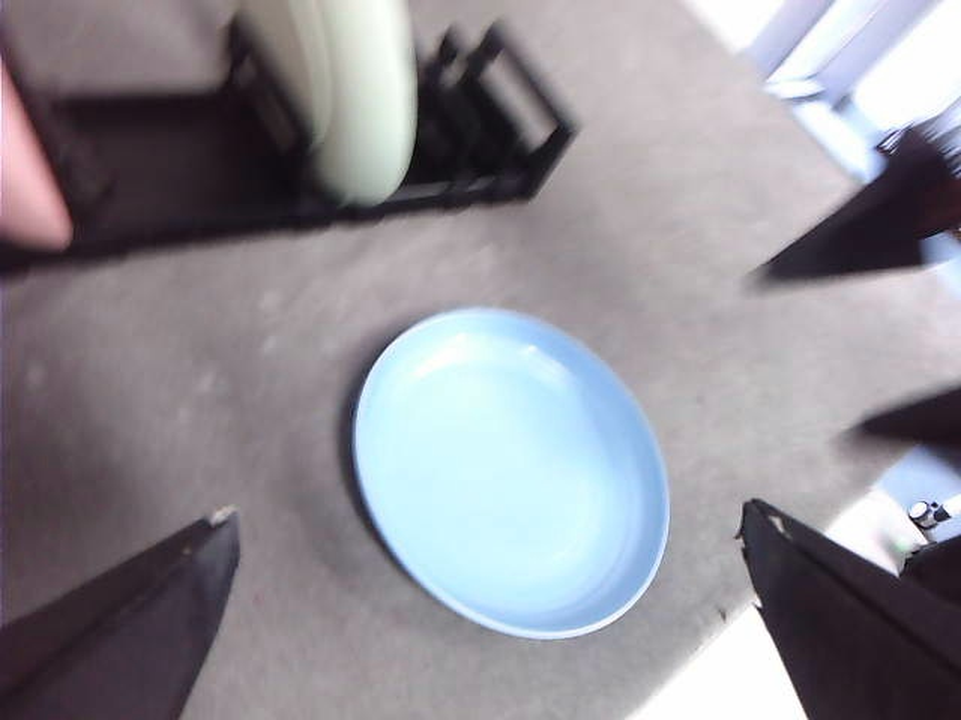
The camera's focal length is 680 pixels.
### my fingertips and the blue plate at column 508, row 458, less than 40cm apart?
yes

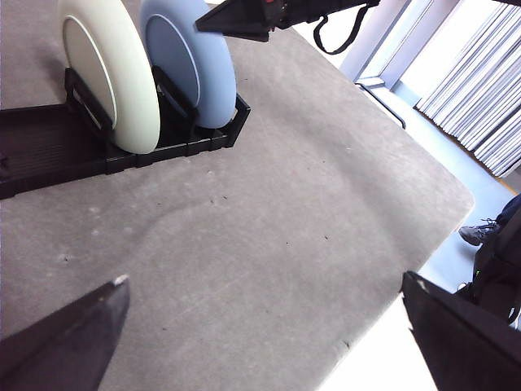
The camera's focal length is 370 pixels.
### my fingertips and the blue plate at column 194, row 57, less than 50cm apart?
yes

